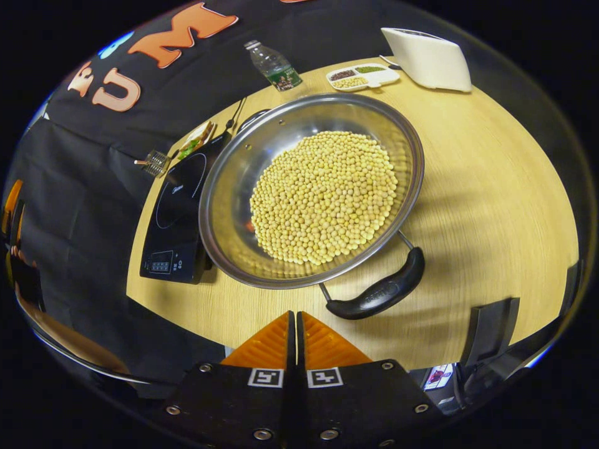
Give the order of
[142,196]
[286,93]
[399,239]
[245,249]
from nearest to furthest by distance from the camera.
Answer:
[399,239] → [245,249] → [286,93] → [142,196]

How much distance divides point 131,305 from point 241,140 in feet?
3.09

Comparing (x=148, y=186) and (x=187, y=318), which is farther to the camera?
(x=148, y=186)

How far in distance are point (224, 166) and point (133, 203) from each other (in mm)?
940

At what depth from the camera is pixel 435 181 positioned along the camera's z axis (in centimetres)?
18.5

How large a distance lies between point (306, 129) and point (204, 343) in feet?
4.09

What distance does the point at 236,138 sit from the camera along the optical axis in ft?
0.85

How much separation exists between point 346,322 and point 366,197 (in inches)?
5.71

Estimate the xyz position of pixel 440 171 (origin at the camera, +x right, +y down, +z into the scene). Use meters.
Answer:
(0.167, -0.071, 0.185)

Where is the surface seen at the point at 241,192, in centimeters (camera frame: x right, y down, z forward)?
(-8.4, -5.3, 27.7)

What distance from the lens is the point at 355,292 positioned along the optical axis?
18.3 centimetres

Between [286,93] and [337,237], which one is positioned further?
[286,93]

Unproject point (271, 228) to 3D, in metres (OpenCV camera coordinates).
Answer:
(-0.034, 0.006, 0.241)

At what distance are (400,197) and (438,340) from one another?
0.16 m

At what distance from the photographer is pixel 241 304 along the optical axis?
0.777 ft

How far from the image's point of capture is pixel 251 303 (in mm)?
231

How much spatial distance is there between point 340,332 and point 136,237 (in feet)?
2.46

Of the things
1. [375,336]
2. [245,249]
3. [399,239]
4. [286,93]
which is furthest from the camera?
[286,93]

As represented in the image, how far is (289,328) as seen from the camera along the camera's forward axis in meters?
0.11

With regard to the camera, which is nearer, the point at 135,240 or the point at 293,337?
the point at 293,337

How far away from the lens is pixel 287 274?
185 mm

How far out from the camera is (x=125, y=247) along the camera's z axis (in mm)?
705

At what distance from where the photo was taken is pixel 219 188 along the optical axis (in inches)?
10.17
